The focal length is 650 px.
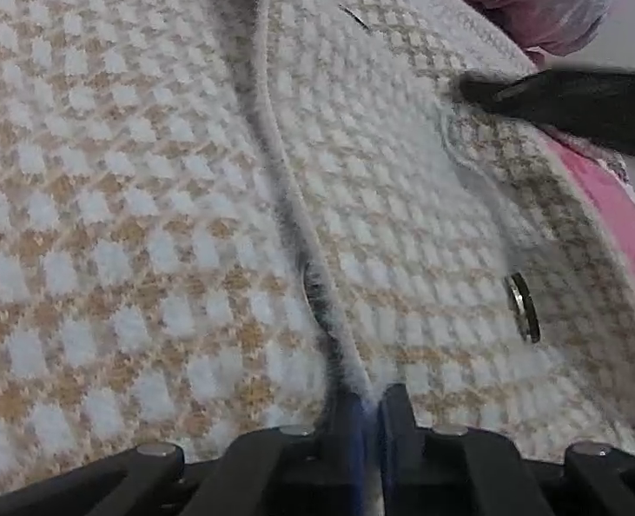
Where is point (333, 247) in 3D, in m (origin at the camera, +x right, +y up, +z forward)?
(0.004, 0.003, 0.174)

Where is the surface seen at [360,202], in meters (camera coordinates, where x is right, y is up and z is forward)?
(0.013, 0.017, 0.197)

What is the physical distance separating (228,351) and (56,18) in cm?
10.4

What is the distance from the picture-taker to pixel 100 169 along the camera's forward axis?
13.8 cm

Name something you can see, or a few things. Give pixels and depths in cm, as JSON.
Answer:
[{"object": "beige-and-white checked knit cardigan", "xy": [10, 91], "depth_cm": 13.1}]

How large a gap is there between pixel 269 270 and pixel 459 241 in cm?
10.1

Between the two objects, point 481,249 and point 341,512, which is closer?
point 341,512

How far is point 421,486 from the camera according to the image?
0.097m

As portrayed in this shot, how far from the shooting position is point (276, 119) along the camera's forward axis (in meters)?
0.196

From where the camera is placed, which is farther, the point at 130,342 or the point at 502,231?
the point at 502,231

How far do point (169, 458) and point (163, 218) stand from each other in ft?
0.200

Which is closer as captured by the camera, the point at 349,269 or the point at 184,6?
the point at 349,269

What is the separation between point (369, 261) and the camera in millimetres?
183

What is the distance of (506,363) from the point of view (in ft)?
0.702

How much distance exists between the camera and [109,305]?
120 mm

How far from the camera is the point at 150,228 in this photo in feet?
0.444

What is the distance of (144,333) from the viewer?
12.3 centimetres

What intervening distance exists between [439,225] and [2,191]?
0.154 m
